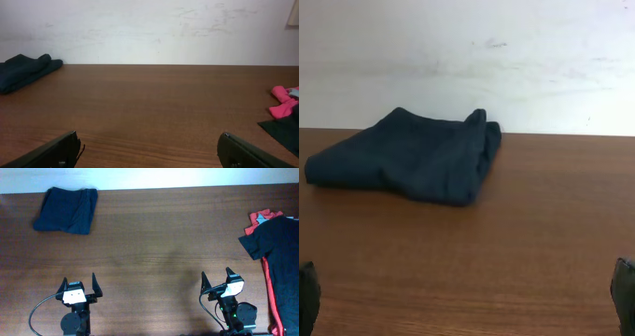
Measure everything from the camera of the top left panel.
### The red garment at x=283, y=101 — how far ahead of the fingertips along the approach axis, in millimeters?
238 mm

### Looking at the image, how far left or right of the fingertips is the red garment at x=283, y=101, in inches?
right: 12.7 in

